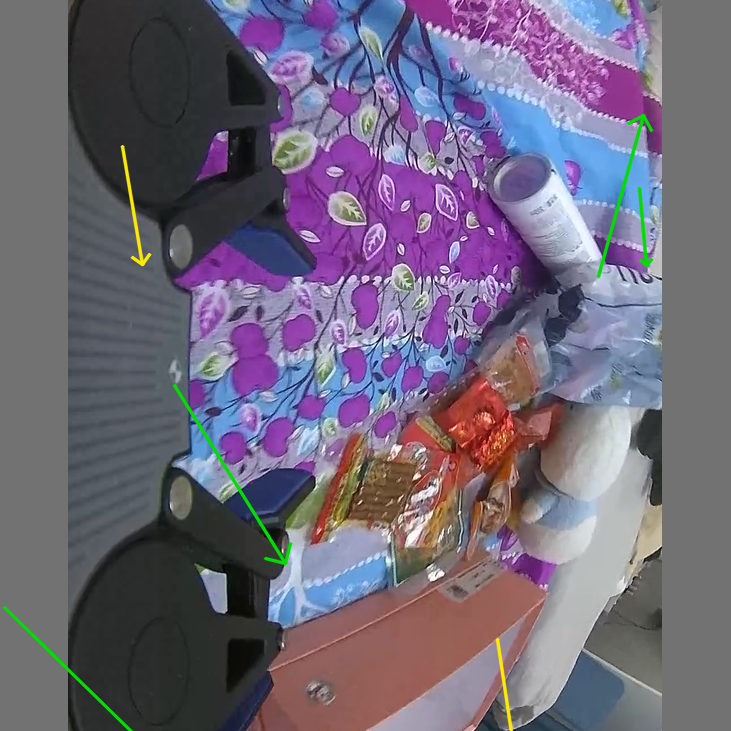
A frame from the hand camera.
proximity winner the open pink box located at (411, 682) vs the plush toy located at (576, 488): open pink box
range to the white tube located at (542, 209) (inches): 11
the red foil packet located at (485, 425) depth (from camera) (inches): 14
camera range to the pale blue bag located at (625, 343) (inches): 15
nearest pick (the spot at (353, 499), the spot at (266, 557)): spot at (266, 557)
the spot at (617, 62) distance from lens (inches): 13
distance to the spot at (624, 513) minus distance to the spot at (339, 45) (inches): 21
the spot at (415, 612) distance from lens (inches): 14
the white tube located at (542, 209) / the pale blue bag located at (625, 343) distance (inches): 8
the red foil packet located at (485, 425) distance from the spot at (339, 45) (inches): 12
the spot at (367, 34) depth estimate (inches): 7
